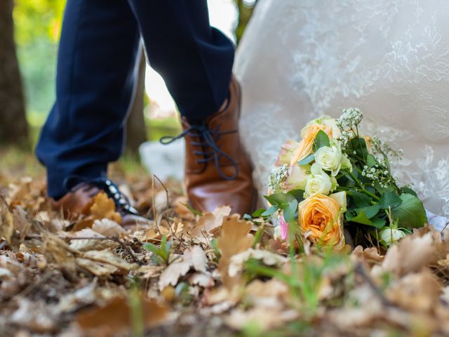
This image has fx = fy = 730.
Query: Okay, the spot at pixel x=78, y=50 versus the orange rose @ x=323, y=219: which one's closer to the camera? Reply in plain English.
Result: Comparing the spot at pixel x=78, y=50 and the orange rose @ x=323, y=219, the smaller distance from the camera belongs to the orange rose @ x=323, y=219.
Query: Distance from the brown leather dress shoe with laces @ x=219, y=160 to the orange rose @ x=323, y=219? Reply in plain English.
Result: The orange rose @ x=323, y=219 and the brown leather dress shoe with laces @ x=219, y=160 sit about 16.5 inches from each other.
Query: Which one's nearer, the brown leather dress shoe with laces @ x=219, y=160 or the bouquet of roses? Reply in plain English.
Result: From the camera's viewpoint, the closer of the brown leather dress shoe with laces @ x=219, y=160 and the bouquet of roses is the bouquet of roses.
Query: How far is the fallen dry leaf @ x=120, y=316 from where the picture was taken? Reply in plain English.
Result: The camera sees the fallen dry leaf @ x=120, y=316 at a depth of 30.9 inches.
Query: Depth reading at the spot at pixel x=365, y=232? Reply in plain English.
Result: In this image, the depth of the spot at pixel x=365, y=232 is roughly 42.9 inches.
